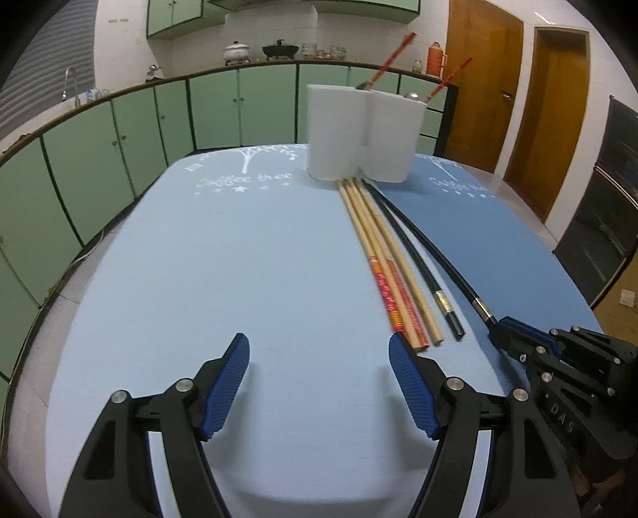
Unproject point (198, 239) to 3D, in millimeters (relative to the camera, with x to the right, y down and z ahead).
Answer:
(-113, -30, 210)

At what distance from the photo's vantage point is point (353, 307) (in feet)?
0.545

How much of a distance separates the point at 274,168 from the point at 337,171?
0.095 m

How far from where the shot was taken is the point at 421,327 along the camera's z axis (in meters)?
0.149

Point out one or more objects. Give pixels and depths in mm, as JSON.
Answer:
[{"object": "wooden chopsticks", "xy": [382, 254], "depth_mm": 198}]

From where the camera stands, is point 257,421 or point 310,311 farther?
point 310,311

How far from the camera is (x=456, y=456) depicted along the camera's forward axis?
0.138 feet

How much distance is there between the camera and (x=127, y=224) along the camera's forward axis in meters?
0.227

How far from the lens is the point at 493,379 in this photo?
0.124 metres

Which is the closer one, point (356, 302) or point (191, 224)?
point (356, 302)

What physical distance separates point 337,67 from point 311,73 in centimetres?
19.6

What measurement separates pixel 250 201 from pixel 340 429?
0.775ft

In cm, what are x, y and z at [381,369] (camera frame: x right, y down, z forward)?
(3.7, 5.9, 13.4)

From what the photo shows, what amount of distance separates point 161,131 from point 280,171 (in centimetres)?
171.3

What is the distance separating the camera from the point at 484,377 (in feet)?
0.413

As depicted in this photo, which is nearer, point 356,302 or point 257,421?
point 257,421

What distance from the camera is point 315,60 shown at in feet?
4.123

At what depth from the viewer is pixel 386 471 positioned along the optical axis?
90mm
